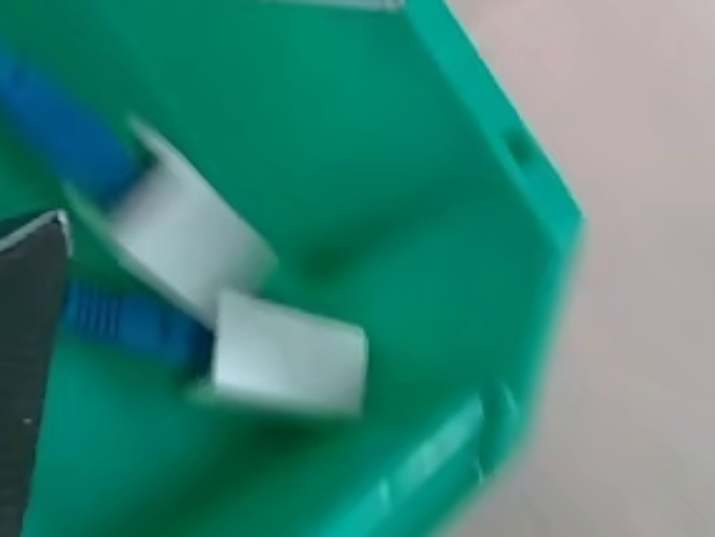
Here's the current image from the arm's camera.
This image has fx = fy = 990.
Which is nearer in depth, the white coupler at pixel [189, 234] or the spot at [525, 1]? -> The white coupler at pixel [189, 234]
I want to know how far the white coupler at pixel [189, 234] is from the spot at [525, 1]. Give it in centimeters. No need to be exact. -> 17 cm
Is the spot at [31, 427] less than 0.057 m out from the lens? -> Nope
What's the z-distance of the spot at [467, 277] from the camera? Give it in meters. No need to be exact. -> 0.20 m
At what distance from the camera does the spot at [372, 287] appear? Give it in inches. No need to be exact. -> 9 in
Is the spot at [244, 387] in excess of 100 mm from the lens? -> Yep
